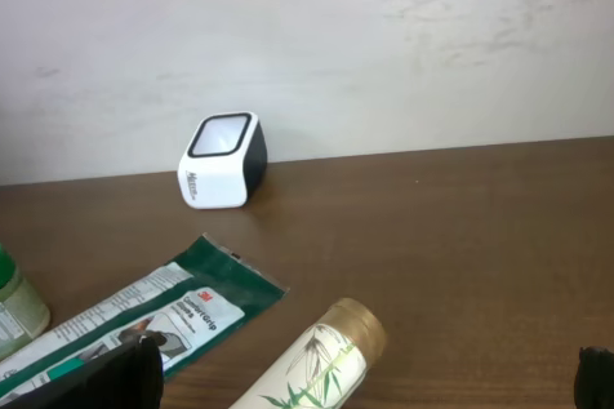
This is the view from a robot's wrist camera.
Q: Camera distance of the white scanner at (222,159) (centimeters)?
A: 51.6 centimeters.
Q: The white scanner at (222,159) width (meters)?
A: 0.116 meters wide.
